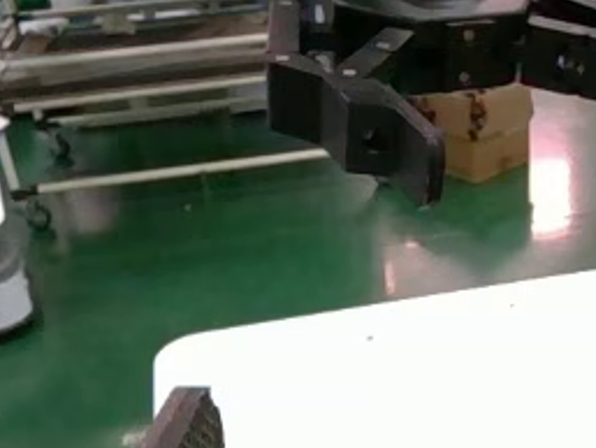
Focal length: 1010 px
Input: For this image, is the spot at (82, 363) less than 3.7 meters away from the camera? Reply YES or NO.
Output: YES
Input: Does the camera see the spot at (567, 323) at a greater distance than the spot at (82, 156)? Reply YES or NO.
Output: NO
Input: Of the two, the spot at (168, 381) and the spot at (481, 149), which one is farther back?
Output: The spot at (481, 149)
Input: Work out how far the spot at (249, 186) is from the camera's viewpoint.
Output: 3.27 meters
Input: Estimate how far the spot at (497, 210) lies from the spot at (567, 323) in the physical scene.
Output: 1.88 meters
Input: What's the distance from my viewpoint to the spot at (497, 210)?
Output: 2.90 meters
